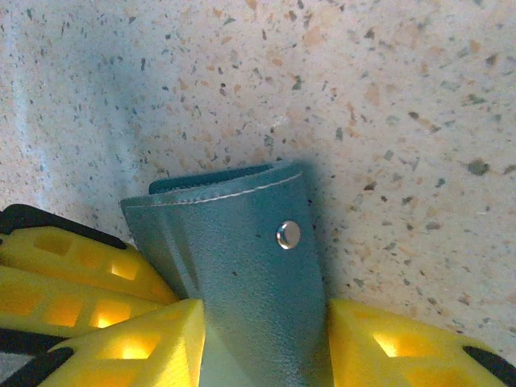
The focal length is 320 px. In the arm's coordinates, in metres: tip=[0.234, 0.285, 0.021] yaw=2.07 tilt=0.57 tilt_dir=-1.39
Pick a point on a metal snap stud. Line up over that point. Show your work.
Metal snap stud: at (288, 234)
Spot straight below the gripper: (263, 314)
Offset right in the image ≈ 0.009 m
Offset up in the image ≈ 0.029 m
Image right, in the arm's axes = (cos(yaw), sin(yaw)) = (cos(2.07), sin(2.07)) = (-0.479, 0.878)
Image up, in the arm's axes = (-sin(yaw), cos(yaw)) = (-0.878, -0.479)
Move = offset right × image right + offset up × image up = 0.009 × (-0.479, 0.878) + 0.029 × (-0.878, -0.479) = (-0.030, -0.006) m
Target = tip + move = (0.234, 0.285) + (-0.030, -0.006) = (0.204, 0.279) m
Distance to move = √((-0.030)² + (-0.006)²) = 0.031 m
Lined up before moving (within 0.02 m)? 0.031 ≥ 0.02, so no
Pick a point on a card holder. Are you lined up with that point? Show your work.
Card holder: at (235, 243)
Spot straight below the gripper: (263, 314)
Offset right in the image ≈ -0.001 m
Offset up in the image ≈ 0.028 m
Image right, in the arm's axes = (cos(yaw), sin(yaw)) = (cos(2.07), sin(2.07)) = (-0.479, 0.878)
Image up, in the arm's axes = (-sin(yaw), cos(yaw)) = (-0.878, -0.479)
Move = offset right × image right + offset up × image up = -0.001 × (-0.479, 0.878) + 0.028 × (-0.878, -0.479) = (-0.024, -0.014) m
Target = tip + move = (0.234, 0.285) + (-0.024, -0.014) = (0.210, 0.271) m
Distance to move = √((-0.024)² + (-0.014)²) = 0.028 m
Lined up (within 0.02 m)? 0.028 ≥ 0.02, so no
